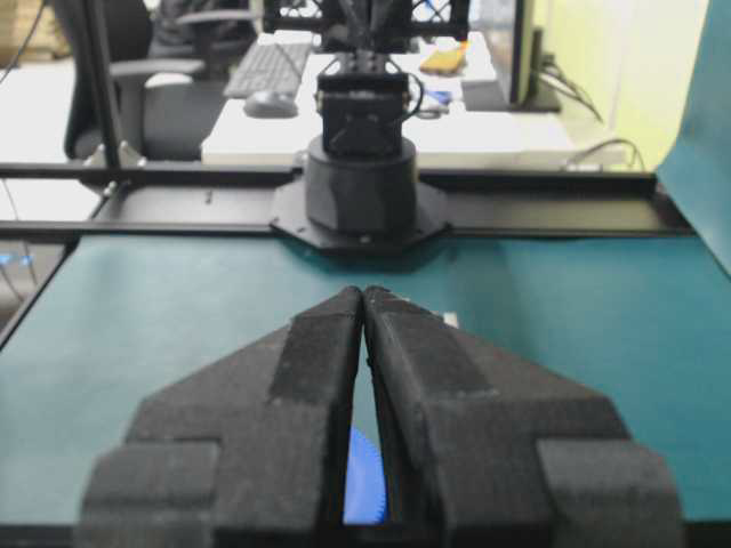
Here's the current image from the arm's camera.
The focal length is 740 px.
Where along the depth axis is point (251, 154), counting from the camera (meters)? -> 1.059 meters
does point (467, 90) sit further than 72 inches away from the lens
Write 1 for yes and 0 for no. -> 0
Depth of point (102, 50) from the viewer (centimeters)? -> 84.9 centimeters
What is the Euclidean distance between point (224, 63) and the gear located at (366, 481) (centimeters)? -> 207.6 centimeters
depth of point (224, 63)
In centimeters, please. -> 231.5 centimeters
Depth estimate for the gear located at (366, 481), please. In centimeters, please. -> 45.3 centimeters
